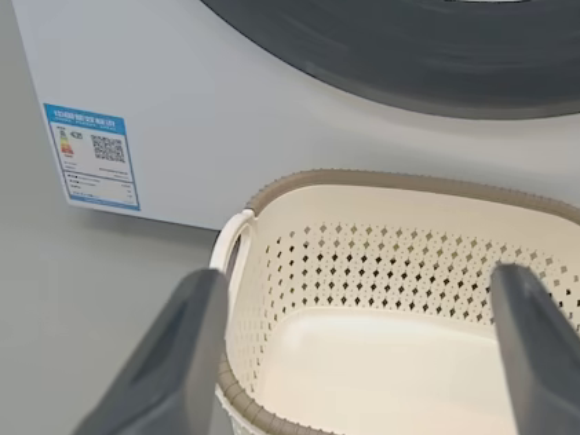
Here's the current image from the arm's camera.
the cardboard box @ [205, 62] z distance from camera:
Not visible.
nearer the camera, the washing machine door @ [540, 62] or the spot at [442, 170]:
The washing machine door @ [540, 62].
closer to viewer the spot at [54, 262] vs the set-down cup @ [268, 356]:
No set-down cup visible.
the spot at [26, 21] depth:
404mm.
